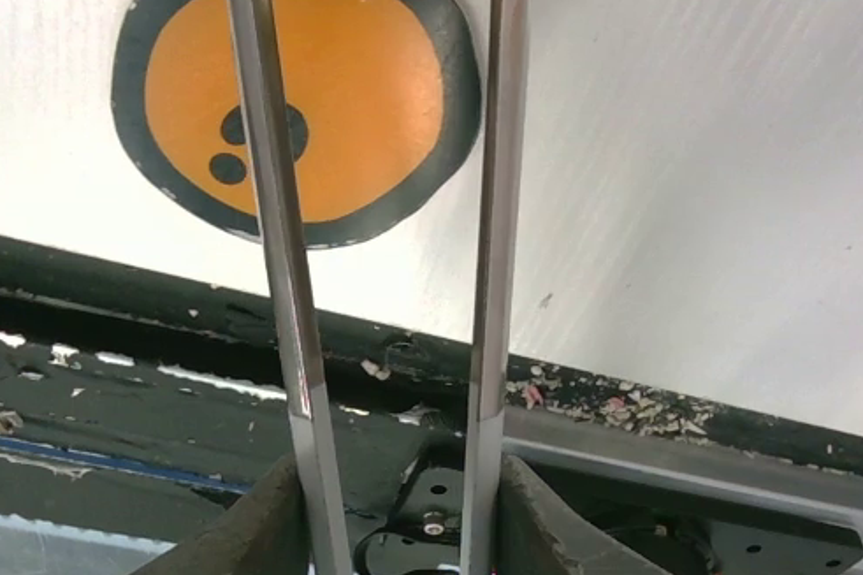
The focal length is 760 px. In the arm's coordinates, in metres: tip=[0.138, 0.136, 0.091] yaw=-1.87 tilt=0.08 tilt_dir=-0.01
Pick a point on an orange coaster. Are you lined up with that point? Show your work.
Orange coaster: at (373, 46)
Going straight down, the gripper lands at: (411, 213)
Gap right in the picture ≈ -0.009 m
Gap up in the picture ≈ 0.046 m
Picture right, in the arm's axes = (cos(yaw), sin(yaw)) = (cos(-1.87), sin(-1.87)) = (-0.295, -0.956)
Picture up, in the arm's axes = (-sin(yaw), cos(yaw)) = (0.956, -0.295)
Move = gap right × picture right + gap up × picture up = -0.009 × (-0.295, -0.956) + 0.046 × (0.956, -0.295) = (0.047, -0.005) m
Target = tip + move = (0.138, 0.136) + (0.047, -0.005) = (0.185, 0.131) m
Distance to move = √(0.047² + (-0.005)²) = 0.047 m
Lined up (within 0.02 m)? 0.047 ≥ 0.02, so no
